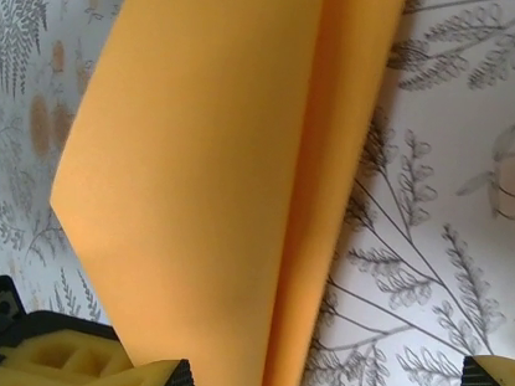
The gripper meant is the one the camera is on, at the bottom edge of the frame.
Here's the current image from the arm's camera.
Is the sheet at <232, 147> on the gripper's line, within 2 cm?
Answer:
no
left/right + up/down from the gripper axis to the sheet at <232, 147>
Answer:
left by 1.9 cm and up by 3.9 cm
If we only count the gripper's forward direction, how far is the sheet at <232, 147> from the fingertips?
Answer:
2.5 cm
